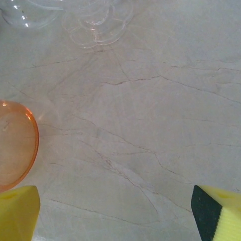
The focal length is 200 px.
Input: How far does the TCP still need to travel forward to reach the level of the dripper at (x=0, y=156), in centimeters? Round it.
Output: The dripper at (x=0, y=156) is 13 centimeters ahead.
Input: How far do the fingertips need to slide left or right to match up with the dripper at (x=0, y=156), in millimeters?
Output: That's 141 millimeters left.
